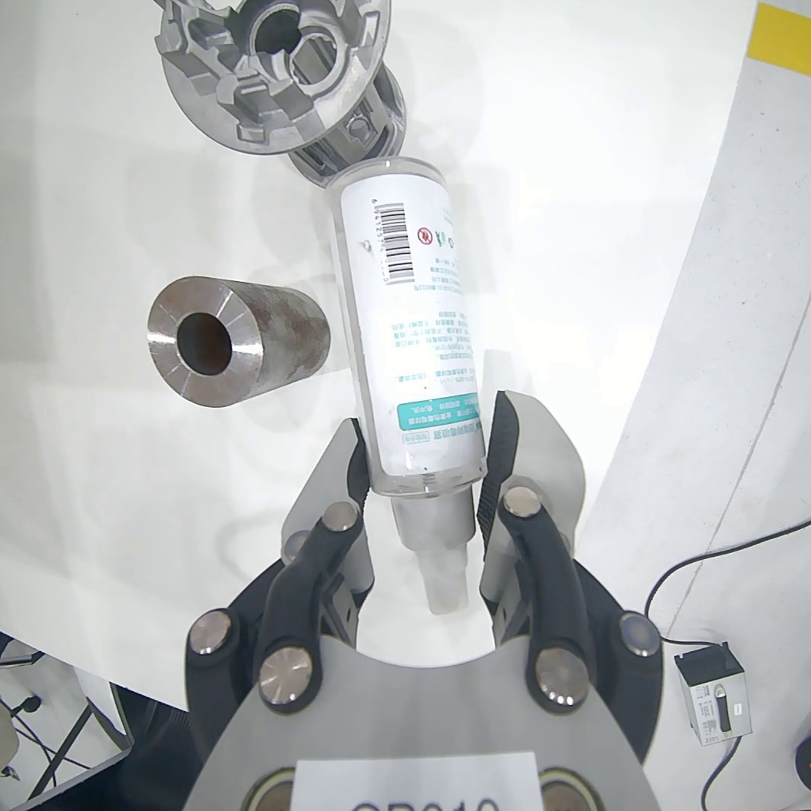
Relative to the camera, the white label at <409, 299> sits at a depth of 4 inches.
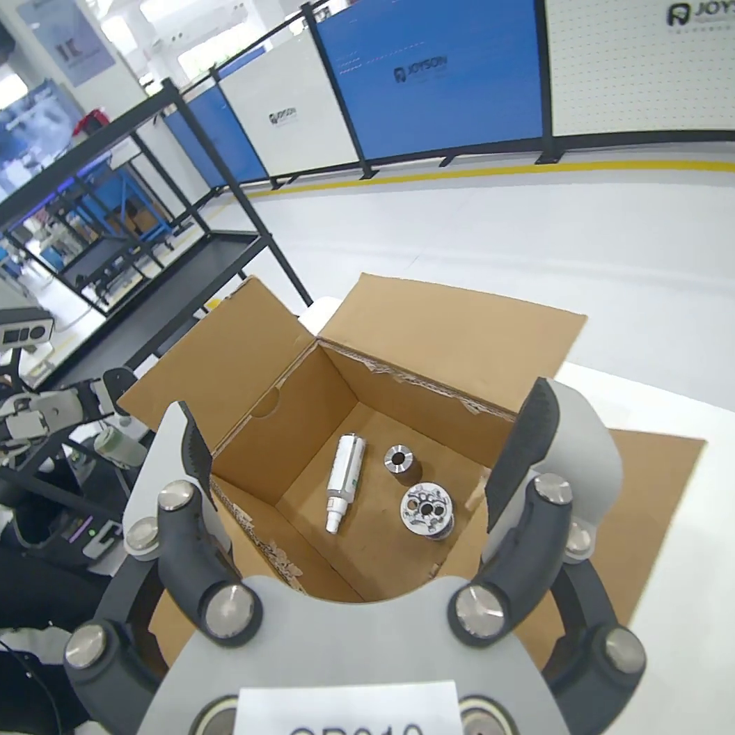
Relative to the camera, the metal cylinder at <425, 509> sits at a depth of 15 inches.
